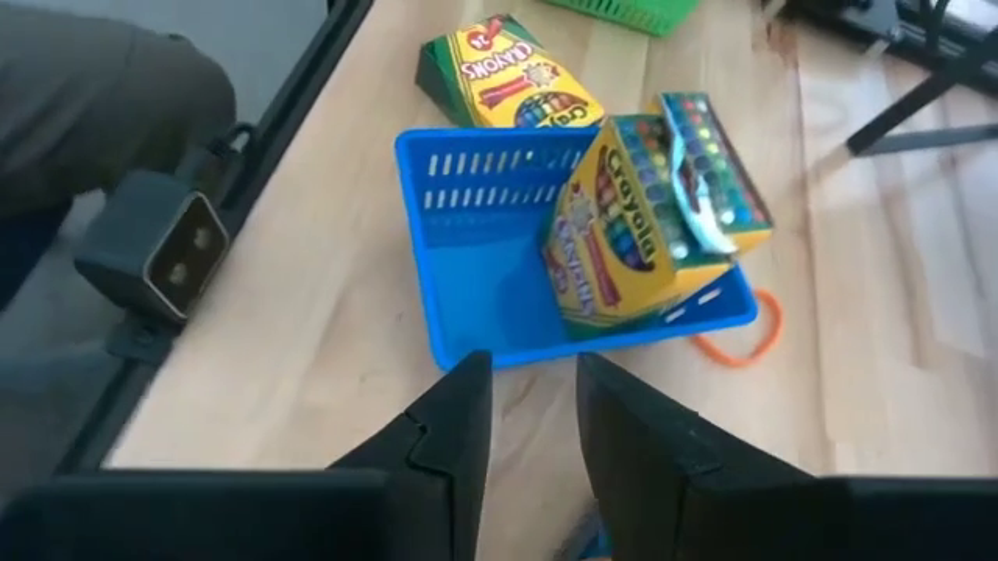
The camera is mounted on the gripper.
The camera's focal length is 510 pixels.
I want to know how far the slotted blue plastic tray located at column 515, row 296 is from the camera.
[a] 27.1cm
[b] 13.6cm
a

